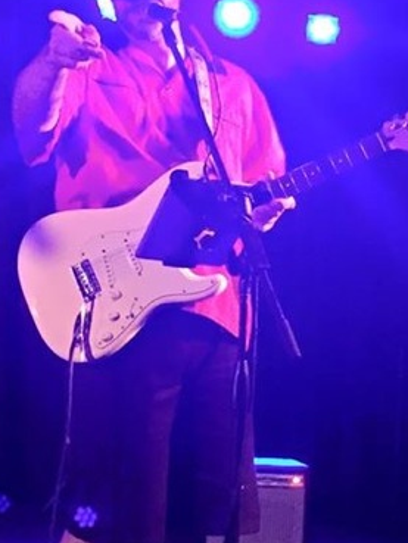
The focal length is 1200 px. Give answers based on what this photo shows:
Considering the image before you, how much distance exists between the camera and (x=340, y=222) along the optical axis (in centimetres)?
586

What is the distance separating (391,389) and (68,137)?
3.49 m

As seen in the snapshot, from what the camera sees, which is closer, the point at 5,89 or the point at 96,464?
the point at 96,464

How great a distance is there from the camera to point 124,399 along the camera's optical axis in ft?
8.95

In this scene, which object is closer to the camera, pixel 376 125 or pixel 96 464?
pixel 96 464

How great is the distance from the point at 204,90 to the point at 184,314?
53 centimetres

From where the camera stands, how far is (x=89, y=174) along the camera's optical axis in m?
2.78

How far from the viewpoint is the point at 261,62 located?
17.5ft

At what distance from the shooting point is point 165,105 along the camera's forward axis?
2822 mm

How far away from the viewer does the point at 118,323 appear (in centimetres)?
271

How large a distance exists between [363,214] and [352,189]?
0.13 m

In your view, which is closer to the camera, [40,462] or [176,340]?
[176,340]

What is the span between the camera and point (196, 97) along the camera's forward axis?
93.5 inches

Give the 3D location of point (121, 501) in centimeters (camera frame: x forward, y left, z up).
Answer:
(271, 19, -52)

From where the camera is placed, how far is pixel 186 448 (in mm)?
2771

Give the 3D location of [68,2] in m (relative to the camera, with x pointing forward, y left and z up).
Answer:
(5.42, 0.61, 1.21)

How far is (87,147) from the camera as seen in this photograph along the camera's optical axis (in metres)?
2.78

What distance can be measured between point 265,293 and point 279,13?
2722mm

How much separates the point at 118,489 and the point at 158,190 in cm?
68

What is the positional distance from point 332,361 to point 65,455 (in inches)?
132

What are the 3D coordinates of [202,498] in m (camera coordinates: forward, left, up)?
(2.74, 0.00, -0.52)
